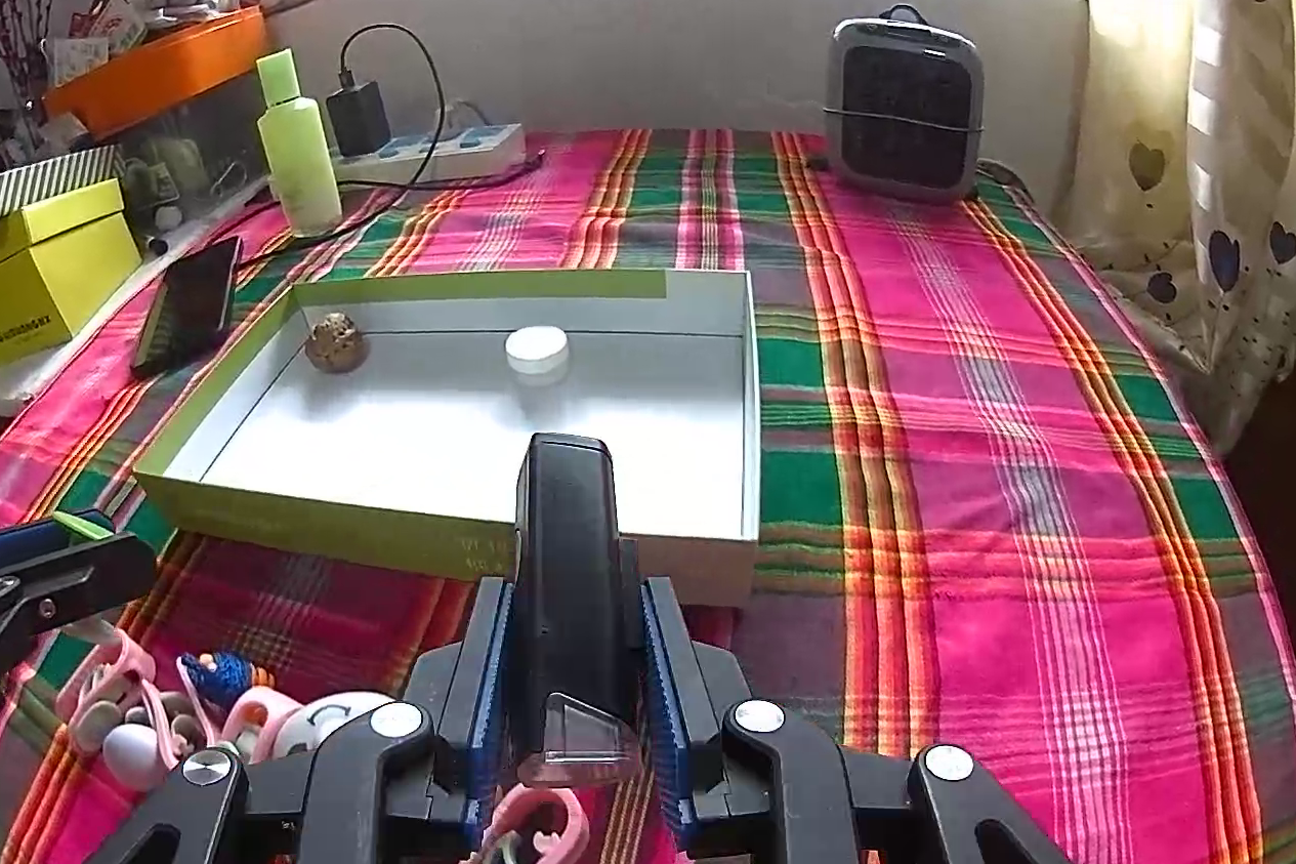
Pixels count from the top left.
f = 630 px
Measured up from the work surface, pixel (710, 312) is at 1.6 centimeters.
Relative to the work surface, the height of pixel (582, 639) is 8.0 centimeters.
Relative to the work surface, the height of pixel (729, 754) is 9.1 centimeters.
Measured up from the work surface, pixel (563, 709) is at 8.0 centimeters.
